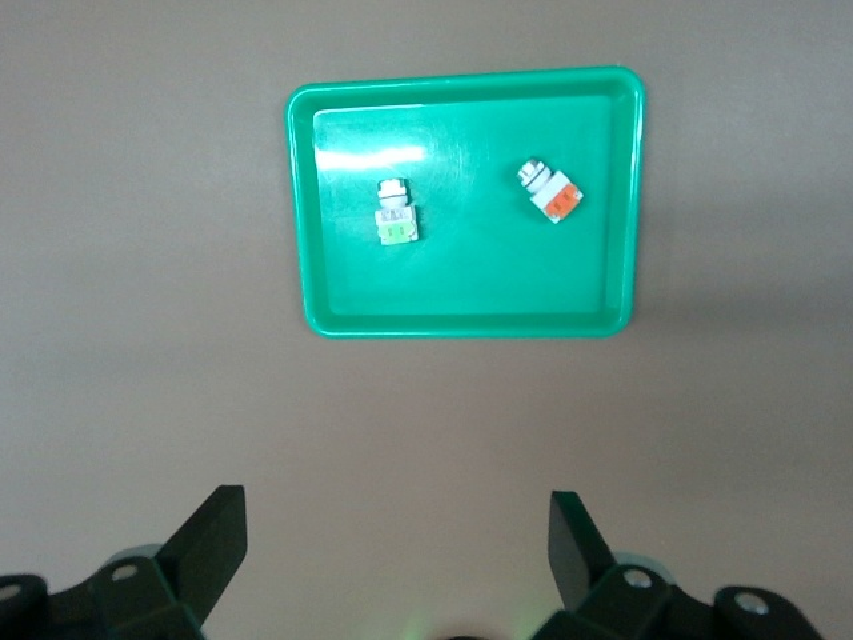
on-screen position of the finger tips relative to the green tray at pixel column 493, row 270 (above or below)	below
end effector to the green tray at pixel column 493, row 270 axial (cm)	38.6
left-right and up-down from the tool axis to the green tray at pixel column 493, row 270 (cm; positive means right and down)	[7.6, -8.7]
